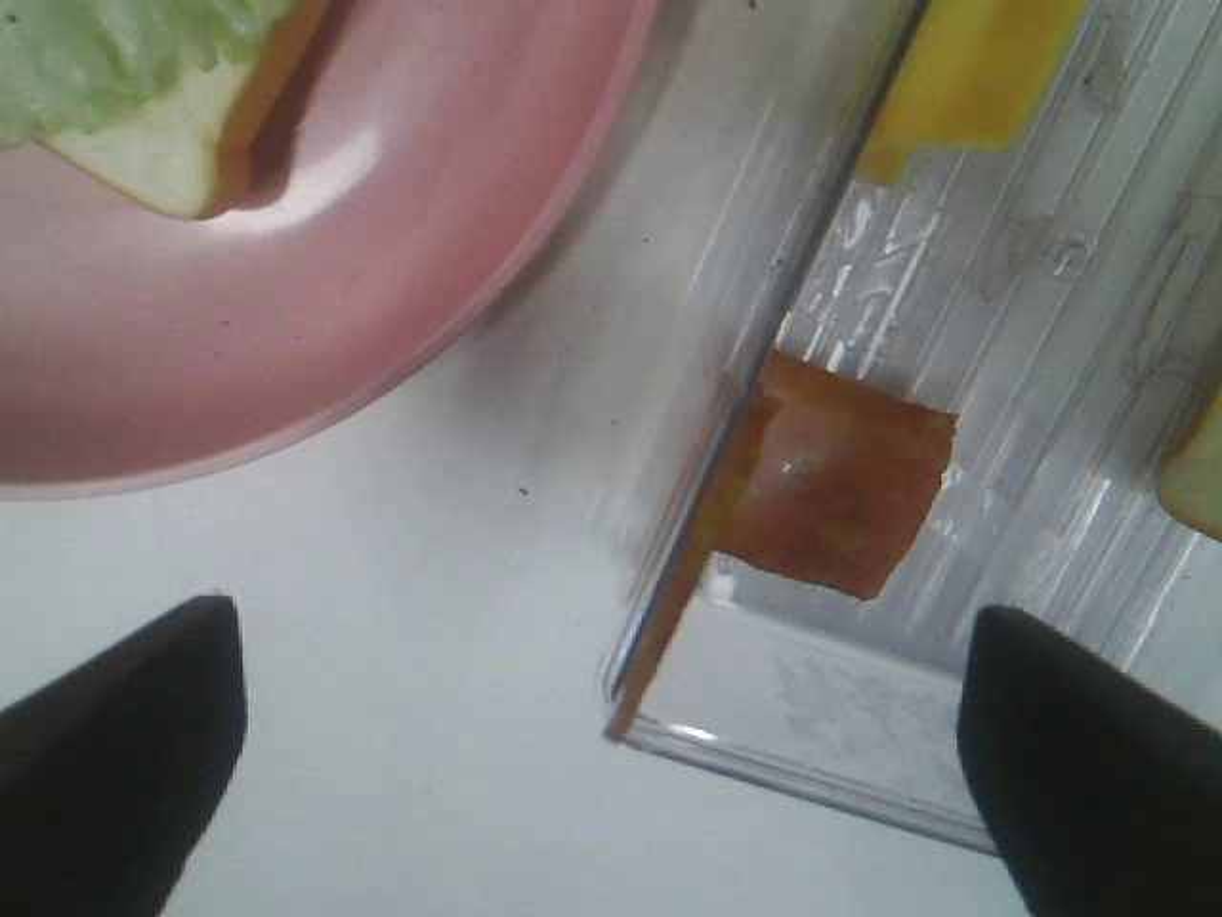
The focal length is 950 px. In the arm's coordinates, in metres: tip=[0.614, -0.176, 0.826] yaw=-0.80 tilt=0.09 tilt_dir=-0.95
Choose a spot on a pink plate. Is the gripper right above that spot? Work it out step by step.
Pink plate: pixel (172, 348)
Going straight down, the gripper lands at: (568, 433)
Gap right in the image ≈ -0.072 m
Gap up in the image ≈ 0.020 m
Image right, in the arm's axes = (cos(yaw), sin(yaw)) = (cos(-0.80), sin(-0.80)) = (0.697, -0.717)
Image up, in the arm's axes = (-sin(yaw), cos(yaw)) = (0.717, 0.697)
Move = gap right · image right + gap up · image up = -0.072 · (0.697, -0.717) + 0.020 · (0.717, 0.697) = (-0.036, 0.066) m
Goal = tip + move = (0.614, -0.176) + (-0.036, 0.066) = (0.578, -0.110) m
Length of the move = √((-0.036)² + 0.066²) = 0.075 m
Lined up (within 0.02 m)? 0.075 ≥ 0.02, so no
